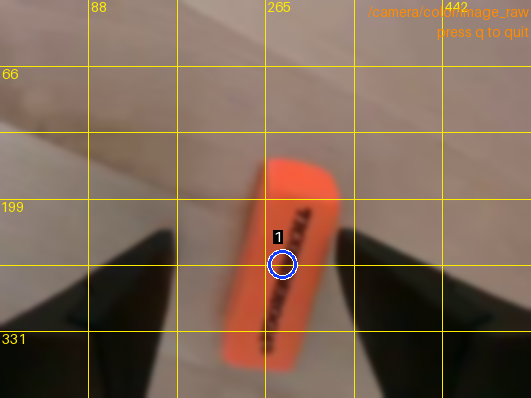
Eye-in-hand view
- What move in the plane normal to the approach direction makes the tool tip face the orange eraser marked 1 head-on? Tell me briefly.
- Jog 0.006 m right and 0.001 m down.
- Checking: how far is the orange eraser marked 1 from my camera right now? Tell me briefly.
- Its depth is about 0.103 m.
